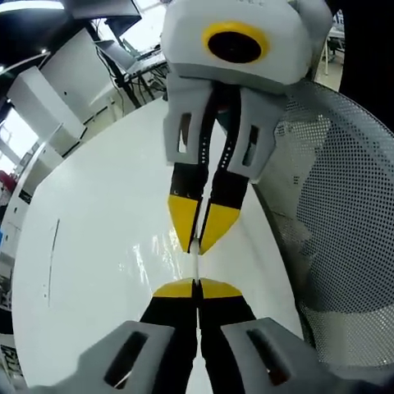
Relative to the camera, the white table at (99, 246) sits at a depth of 327 millimeters.
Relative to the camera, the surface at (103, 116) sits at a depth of 3565 millimeters.
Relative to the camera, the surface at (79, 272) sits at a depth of 311 millimeters.
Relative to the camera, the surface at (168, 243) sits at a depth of 276 millimeters.
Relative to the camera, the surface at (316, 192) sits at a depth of 195 millimeters.
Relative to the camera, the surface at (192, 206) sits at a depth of 137 millimeters.
